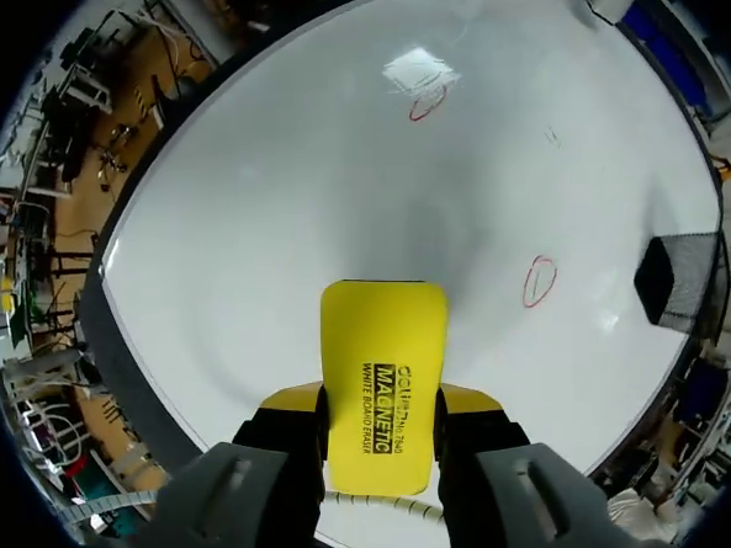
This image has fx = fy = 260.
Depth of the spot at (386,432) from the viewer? Its depth is about 3.4 inches.
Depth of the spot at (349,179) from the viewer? Its depth is about 6.5 inches.
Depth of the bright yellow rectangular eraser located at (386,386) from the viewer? Its depth is about 3.4 inches.
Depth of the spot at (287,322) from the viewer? Its depth is about 6.8 inches.
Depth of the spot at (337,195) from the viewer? Its depth is about 6.5 inches.
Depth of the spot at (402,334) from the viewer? Its depth is about 3.5 inches.
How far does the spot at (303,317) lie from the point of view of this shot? 6.7 inches or so.
